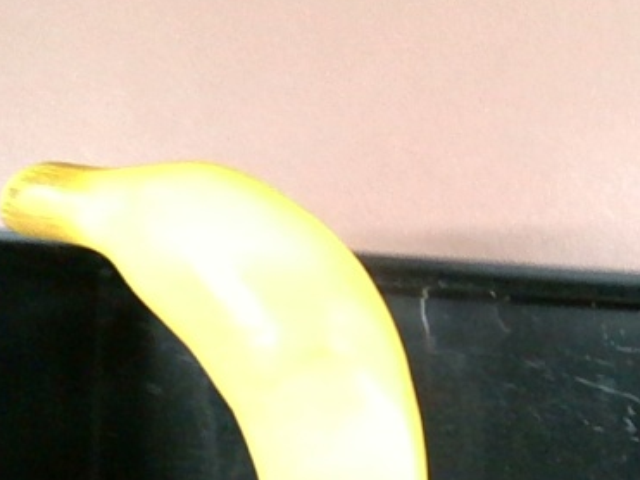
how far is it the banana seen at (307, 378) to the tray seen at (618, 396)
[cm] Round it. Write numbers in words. twenty-one centimetres
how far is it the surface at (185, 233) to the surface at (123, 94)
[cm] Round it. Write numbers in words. twenty-two centimetres
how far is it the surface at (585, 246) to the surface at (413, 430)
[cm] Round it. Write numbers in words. nineteen centimetres
